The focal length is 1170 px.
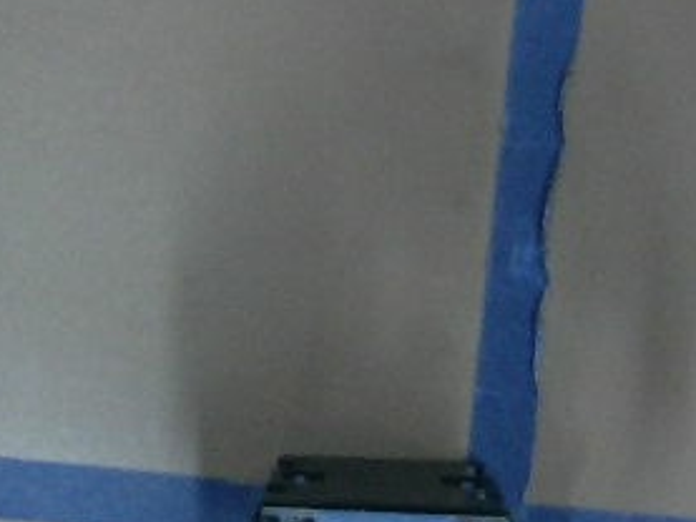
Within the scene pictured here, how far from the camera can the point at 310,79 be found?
0.174 metres

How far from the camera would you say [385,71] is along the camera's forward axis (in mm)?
174

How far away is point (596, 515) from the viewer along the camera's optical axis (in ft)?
0.590

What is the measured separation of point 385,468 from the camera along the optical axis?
0.568 feet

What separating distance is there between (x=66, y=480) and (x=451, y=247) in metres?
0.069

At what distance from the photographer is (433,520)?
152 millimetres

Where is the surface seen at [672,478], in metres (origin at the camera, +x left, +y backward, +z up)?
(-0.049, -0.179, -0.033)

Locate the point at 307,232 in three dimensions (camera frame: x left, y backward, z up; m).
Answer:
(0.006, -0.176, 0.004)

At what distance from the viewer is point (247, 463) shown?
18.0 cm

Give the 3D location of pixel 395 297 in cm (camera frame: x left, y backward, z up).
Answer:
(-0.7, -17.7, -0.6)

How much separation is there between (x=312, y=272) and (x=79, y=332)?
0.122 ft

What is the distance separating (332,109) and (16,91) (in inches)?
1.88

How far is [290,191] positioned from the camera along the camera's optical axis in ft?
0.576

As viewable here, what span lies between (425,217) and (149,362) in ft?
0.156

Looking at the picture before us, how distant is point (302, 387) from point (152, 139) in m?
0.044

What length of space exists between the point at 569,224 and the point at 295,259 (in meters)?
0.041

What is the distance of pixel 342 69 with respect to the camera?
174mm

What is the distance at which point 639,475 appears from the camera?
0.179m
